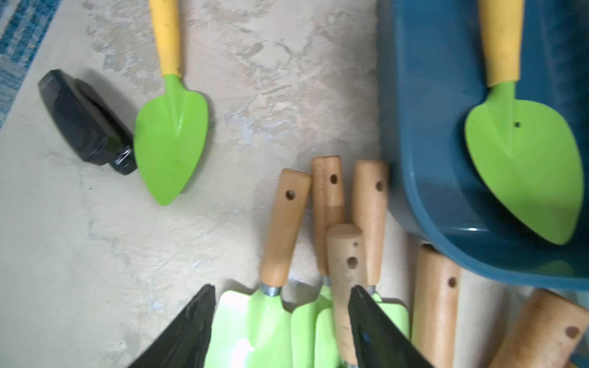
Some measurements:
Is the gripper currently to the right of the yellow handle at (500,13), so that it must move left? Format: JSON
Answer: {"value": false}
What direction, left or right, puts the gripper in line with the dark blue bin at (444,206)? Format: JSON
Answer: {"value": "right"}
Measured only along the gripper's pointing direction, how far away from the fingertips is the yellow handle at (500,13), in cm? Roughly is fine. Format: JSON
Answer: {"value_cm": 12}
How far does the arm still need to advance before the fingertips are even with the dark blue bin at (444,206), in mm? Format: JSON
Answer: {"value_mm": 73}
